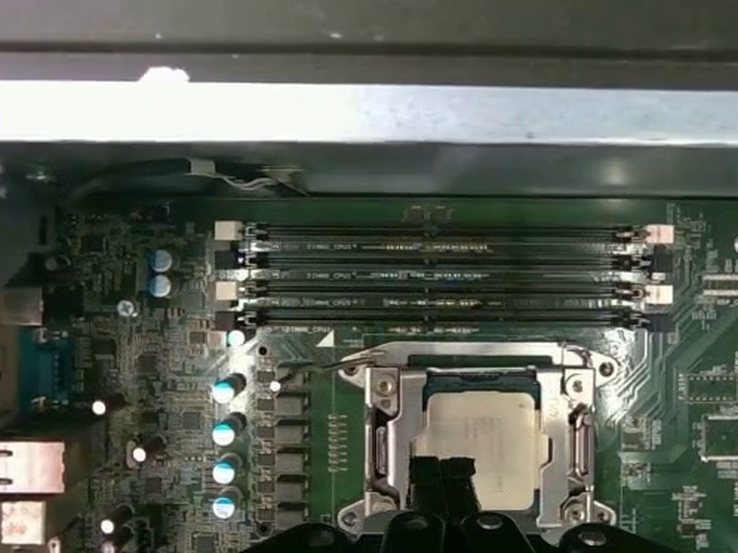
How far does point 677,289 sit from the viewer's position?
0.694ft

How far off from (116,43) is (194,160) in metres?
0.107

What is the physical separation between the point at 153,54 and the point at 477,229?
0.159m

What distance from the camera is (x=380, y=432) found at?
21.3 centimetres

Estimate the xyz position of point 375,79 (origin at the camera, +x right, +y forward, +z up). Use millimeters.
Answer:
(1, 66, 22)

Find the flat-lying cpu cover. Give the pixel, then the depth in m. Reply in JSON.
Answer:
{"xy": [578, 436], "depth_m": 0.209}

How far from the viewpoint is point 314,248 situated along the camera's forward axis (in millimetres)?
215

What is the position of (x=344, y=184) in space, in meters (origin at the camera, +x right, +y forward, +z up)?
(-0.008, 0.206, 0.032)

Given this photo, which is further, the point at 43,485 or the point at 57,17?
the point at 43,485

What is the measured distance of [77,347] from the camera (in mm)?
221

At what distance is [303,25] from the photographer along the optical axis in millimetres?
64

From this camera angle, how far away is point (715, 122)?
0.212ft

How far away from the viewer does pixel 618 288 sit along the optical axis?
0.683ft

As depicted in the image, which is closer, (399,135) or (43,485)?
(399,135)

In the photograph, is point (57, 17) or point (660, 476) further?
point (660, 476)

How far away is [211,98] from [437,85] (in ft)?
0.084

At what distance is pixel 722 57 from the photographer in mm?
64

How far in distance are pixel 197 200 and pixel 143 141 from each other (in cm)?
15.4
